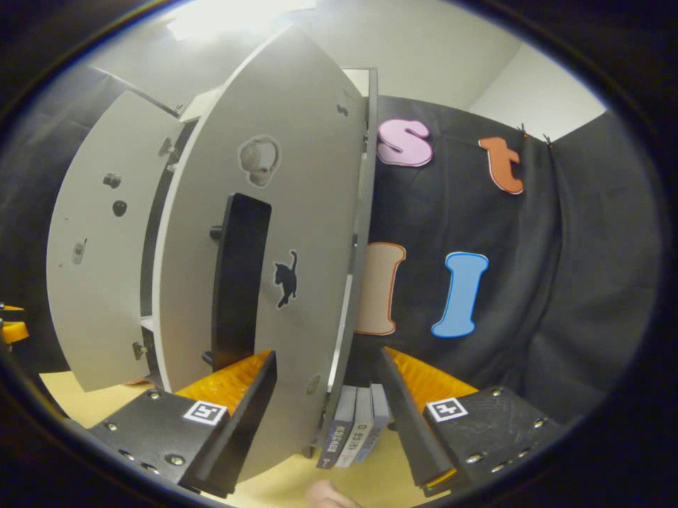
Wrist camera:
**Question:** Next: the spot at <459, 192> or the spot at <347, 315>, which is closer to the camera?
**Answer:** the spot at <347, 315>

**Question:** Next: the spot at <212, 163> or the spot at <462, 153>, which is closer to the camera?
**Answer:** the spot at <212, 163>

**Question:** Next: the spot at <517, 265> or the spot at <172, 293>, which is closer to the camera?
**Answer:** the spot at <172, 293>

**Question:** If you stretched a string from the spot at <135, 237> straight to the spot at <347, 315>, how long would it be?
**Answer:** about 51.9 centimetres

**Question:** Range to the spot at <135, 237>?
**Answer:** about 37.2 centimetres

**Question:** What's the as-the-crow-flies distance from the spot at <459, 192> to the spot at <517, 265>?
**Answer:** about 36.4 centimetres

